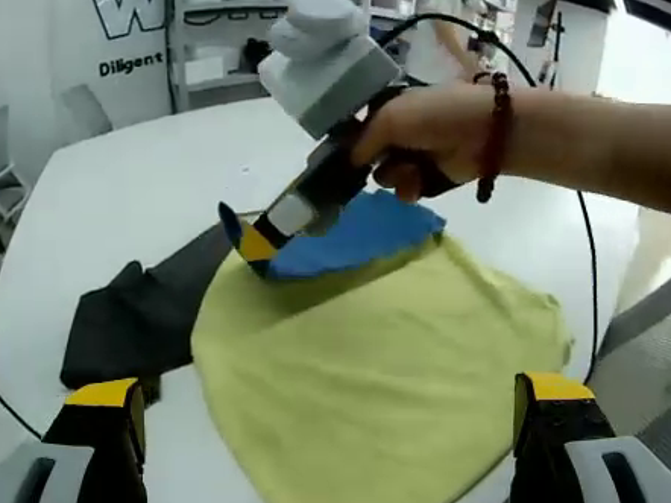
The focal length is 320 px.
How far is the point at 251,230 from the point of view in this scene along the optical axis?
227 mm

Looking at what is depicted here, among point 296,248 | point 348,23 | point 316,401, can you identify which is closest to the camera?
point 348,23

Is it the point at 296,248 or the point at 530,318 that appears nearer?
the point at 530,318

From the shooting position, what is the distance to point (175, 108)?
2211 mm

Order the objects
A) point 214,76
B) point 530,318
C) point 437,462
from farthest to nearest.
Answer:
point 214,76 > point 530,318 > point 437,462

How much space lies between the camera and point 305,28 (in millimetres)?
135

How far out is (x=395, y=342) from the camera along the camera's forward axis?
0.280 metres

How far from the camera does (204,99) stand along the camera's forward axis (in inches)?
80.93

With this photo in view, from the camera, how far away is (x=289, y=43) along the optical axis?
0.141m

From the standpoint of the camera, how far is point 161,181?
514 millimetres

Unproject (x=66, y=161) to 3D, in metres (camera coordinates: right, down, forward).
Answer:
(-0.732, -0.234, 0.621)

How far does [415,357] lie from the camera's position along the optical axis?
10.50 inches

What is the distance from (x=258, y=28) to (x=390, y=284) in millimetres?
2864

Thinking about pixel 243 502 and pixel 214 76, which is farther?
pixel 214 76

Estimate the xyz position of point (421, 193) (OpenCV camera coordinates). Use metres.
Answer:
(0.056, -0.037, 0.203)

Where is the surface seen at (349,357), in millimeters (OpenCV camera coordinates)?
(13, 91, 266)

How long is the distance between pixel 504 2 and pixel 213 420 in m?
5.403

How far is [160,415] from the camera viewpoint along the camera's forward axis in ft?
0.673

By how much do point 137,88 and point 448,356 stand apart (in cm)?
270.7

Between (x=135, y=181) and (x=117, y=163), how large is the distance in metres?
0.153

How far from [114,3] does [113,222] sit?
2427 mm

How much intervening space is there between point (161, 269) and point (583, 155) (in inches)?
15.82
